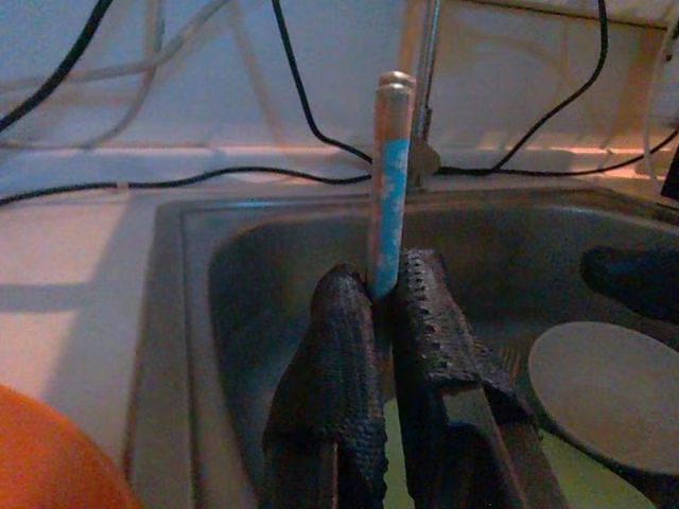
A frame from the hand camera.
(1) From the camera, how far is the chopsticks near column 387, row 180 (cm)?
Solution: 8.2
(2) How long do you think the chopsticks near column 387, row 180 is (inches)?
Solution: 1.7
